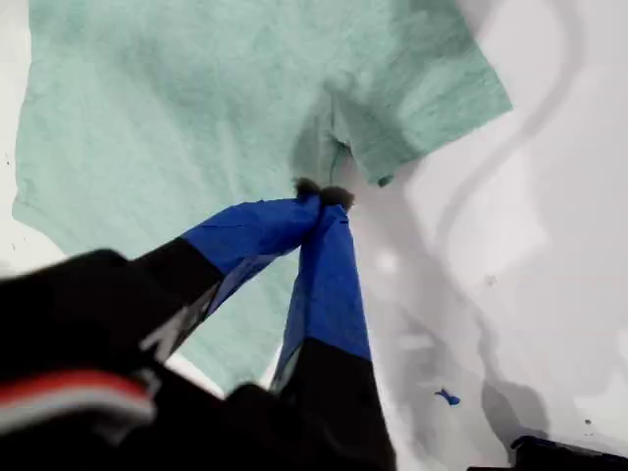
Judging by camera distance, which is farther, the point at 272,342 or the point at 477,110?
the point at 272,342

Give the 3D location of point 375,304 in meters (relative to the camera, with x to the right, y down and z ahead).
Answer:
(0.040, 0.043, 0.299)

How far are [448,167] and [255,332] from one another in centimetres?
17.3

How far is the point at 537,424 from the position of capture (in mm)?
282

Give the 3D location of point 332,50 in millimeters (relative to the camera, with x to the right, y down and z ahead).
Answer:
(11, -96, 250)

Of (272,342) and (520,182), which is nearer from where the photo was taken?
(520,182)

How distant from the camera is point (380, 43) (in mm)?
238

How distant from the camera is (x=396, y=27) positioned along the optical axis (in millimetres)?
233

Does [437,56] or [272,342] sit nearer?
[437,56]

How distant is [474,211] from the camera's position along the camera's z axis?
258 mm

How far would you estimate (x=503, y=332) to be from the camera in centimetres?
27.3

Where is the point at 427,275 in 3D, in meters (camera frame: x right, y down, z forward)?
(0.068, 0.023, 0.280)

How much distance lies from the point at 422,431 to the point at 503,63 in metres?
0.226

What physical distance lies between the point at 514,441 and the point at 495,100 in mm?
197

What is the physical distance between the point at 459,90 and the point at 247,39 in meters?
0.116

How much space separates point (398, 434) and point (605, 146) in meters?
0.214

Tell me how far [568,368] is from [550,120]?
135 millimetres

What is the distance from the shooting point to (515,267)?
0.259 meters

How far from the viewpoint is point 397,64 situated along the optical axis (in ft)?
0.783

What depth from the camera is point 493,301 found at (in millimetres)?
270

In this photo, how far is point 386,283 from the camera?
0.955ft
